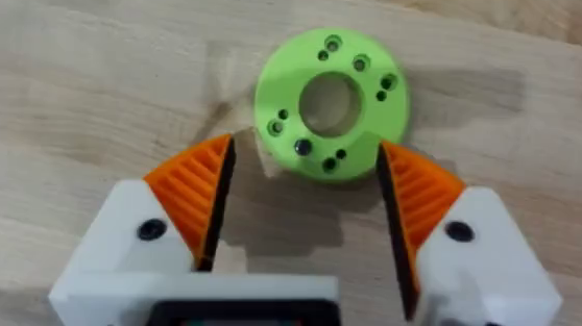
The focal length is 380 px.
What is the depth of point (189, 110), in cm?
23.6
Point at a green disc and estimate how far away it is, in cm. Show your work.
Location: (329, 50)
Endpoints: (275, 159), (384, 49)
Apparent size = √((384 - 275)² + (159 - 49)²) = 155 px
True size ≈ 8.7 cm
Depth = focal length · true size / apparent size = 380 · 8.7 / 155 = 21.3 cm
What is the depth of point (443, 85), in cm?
23.2
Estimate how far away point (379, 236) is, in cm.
23.6
